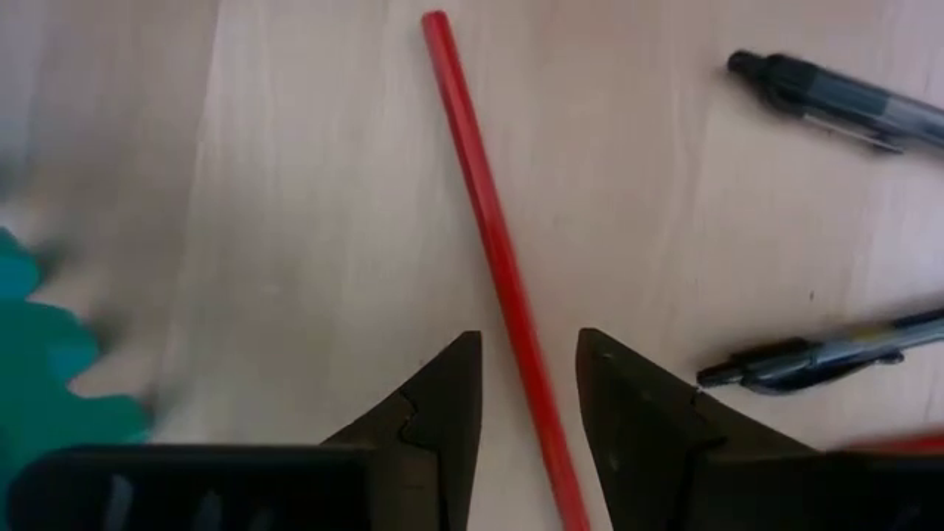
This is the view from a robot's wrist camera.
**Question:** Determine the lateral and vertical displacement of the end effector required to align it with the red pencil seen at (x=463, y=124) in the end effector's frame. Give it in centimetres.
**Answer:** It's 1.4 centimetres to the left and 4.8 centimetres up.

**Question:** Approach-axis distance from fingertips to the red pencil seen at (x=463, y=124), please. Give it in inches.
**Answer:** Close to 1.5 inches.

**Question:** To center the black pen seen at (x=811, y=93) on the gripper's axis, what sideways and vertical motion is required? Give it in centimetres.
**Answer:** To center the black pen seen at (x=811, y=93) on the tool axis, the gripper moves 7.9 centimetres to the right and 5.7 centimetres up.

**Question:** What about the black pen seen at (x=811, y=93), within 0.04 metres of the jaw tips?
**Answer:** no

